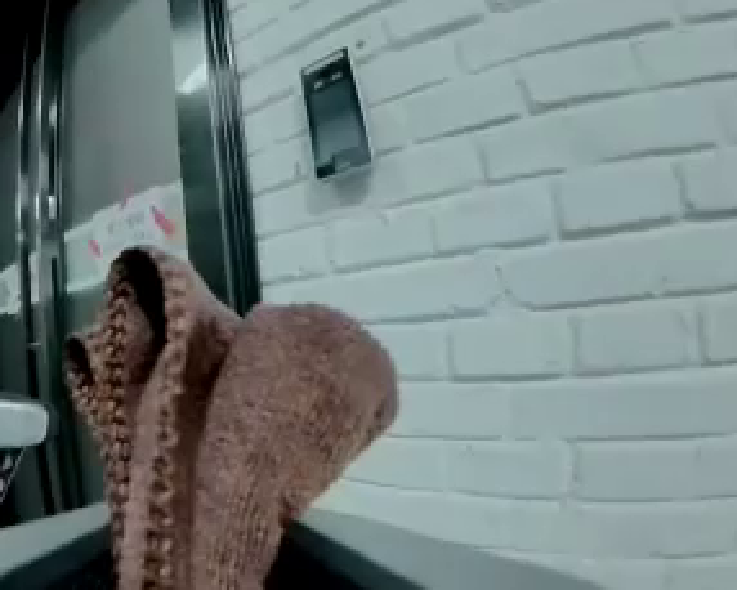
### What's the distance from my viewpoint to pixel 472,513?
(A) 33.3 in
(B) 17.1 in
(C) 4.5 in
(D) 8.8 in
(B)

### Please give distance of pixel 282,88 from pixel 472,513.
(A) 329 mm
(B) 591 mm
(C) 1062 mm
(B)

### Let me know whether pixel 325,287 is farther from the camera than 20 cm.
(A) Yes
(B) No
(A)

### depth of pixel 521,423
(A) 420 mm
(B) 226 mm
(A)

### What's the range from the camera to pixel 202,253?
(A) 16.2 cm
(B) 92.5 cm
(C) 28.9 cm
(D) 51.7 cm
(D)

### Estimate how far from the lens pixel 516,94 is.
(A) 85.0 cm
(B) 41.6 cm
(B)

